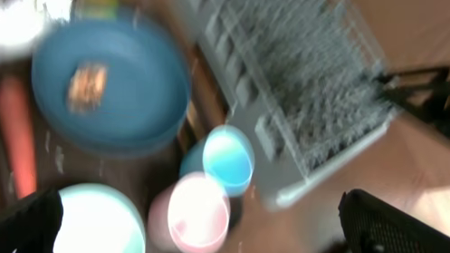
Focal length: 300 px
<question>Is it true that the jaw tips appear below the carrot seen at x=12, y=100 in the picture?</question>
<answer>yes</answer>
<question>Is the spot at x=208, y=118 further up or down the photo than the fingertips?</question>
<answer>up</answer>
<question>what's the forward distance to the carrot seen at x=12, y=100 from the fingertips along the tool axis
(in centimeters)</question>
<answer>roughly 21.8 centimeters</answer>
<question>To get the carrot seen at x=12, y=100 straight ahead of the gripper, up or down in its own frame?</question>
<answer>down</answer>
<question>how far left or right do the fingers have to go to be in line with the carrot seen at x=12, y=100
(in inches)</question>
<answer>left 8.3 inches</answer>
